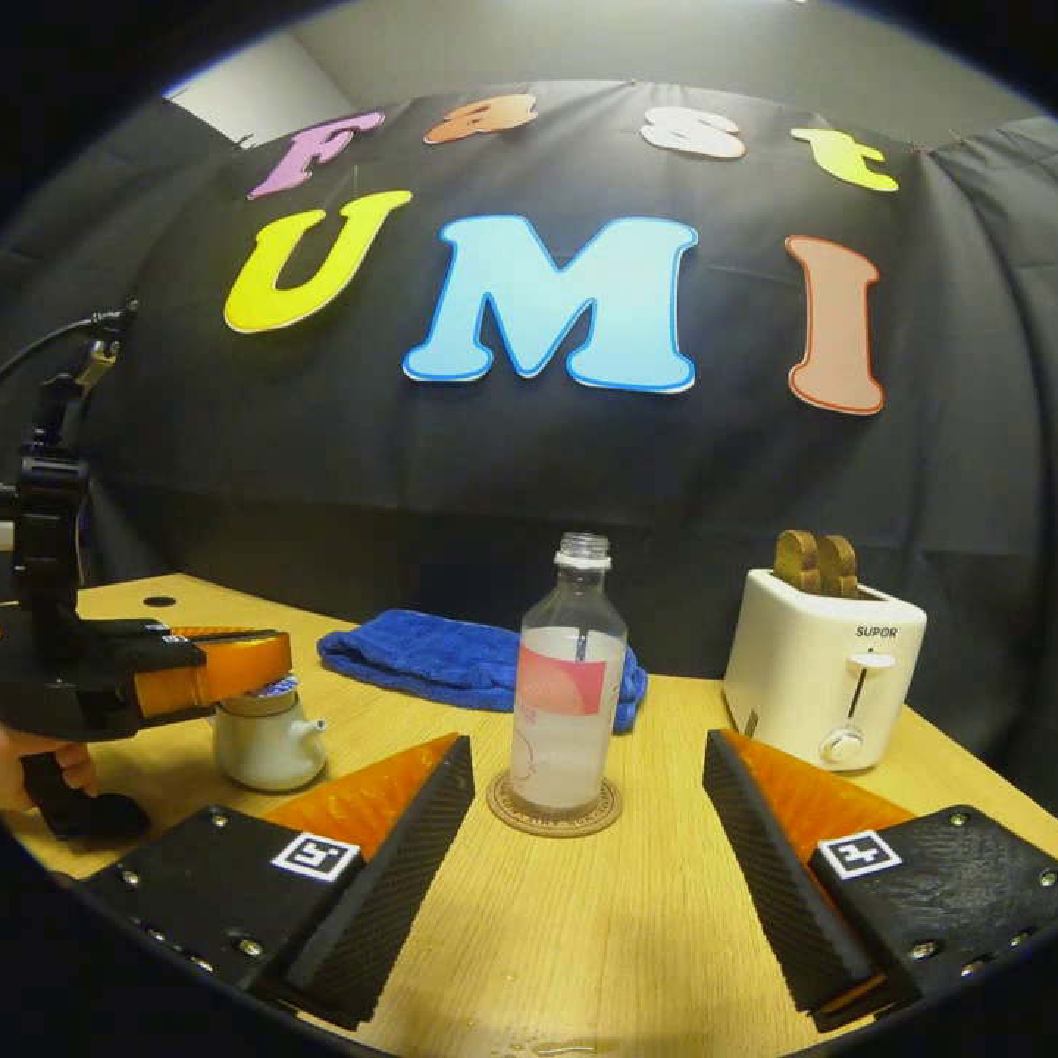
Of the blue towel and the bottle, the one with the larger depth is the blue towel.
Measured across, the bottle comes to five centimetres.
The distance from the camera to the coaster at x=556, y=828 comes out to twenty-four centimetres.
